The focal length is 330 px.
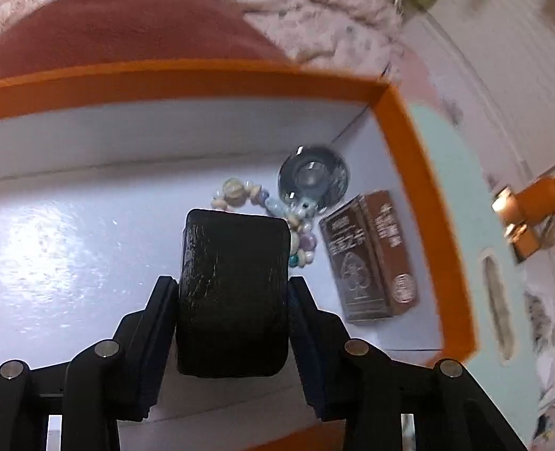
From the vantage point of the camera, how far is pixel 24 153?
11.0 cm

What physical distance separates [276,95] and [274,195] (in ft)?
0.18

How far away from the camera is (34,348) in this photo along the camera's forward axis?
0.11 meters

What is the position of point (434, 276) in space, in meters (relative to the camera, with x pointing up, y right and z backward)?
(-0.023, 0.068, -0.128)

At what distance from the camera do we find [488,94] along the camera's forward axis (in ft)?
2.04

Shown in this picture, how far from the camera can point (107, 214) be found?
0.451 feet

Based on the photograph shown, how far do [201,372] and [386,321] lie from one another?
0.323ft

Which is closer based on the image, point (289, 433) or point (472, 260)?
point (289, 433)

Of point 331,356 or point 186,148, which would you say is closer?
point 331,356

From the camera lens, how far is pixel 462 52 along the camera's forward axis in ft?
2.14

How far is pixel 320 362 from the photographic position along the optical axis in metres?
0.08

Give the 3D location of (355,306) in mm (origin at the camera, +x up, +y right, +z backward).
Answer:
(-40, 39, -156)

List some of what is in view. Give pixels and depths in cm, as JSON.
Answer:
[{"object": "card pack", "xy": [376, 256], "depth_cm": 13.8}, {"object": "disc", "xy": [311, 175], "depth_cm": 15.6}, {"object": "black case", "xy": [232, 291], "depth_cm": 10.8}, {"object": "orange box", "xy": [135, 81], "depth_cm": 10.0}]

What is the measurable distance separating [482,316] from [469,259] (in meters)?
0.05

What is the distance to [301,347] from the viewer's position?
9.3 centimetres

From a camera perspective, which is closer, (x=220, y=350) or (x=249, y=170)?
(x=220, y=350)

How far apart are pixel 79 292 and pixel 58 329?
0.02m

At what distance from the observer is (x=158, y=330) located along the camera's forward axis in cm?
8.6
